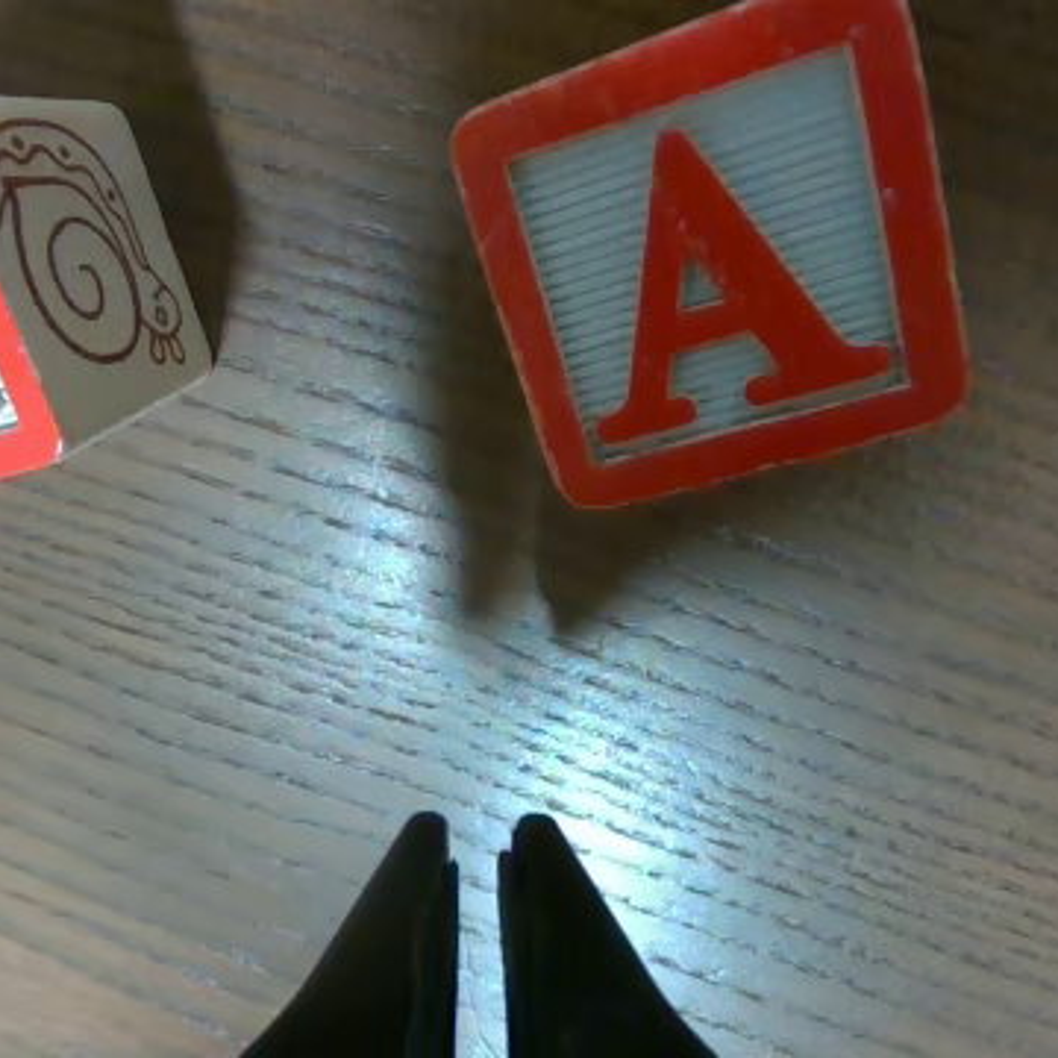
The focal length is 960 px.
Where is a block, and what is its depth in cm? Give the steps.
Location: (703, 180)
Endpoints: (498, 302), (940, 189)
Apparent span = sqrt((940 - 498)^2 + (302 - 189)^2) = 456 px
True span: about 3.0 cm
Distance = focal length * true span / apparent span = 960 * 3.0 / 456 = 6.3 cm
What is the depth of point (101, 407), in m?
0.085
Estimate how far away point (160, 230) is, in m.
0.099
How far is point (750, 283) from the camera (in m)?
0.065
